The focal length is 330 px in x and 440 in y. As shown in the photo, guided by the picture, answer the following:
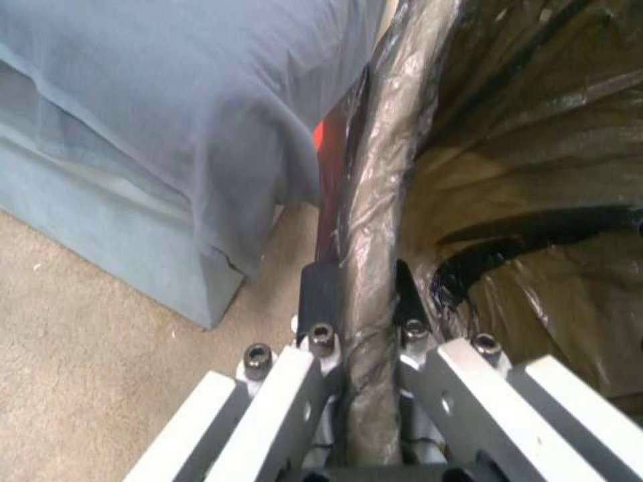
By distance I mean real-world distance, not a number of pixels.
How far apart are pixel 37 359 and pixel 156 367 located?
0.515ft

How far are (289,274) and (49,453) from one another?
1.246 ft

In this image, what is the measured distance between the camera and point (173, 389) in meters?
0.482

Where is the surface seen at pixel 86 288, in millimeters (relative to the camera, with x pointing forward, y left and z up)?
(526, 378, -54)

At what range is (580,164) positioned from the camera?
0.185m

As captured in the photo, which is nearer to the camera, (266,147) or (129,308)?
(266,147)

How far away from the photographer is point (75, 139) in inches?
12.57

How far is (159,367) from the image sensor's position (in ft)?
1.620

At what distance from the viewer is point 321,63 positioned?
0.394 metres

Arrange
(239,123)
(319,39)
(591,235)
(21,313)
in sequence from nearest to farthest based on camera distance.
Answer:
(591,235), (239,123), (319,39), (21,313)

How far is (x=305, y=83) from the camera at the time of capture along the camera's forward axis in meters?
0.372

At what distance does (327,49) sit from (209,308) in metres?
0.319

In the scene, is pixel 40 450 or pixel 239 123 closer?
pixel 239 123

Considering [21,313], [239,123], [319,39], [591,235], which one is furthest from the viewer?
[21,313]

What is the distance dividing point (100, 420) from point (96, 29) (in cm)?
37.3

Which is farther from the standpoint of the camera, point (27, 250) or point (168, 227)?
point (27, 250)

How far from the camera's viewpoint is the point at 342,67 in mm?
451

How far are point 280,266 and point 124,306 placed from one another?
25.9cm

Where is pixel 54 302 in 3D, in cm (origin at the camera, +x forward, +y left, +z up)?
(50.6, 41.3, -6.8)

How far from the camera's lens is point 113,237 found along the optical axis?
47.8 cm

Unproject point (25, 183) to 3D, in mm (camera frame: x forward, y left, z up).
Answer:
(488, 441, 68)

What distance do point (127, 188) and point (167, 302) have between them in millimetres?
190

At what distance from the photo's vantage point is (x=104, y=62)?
28.8 centimetres
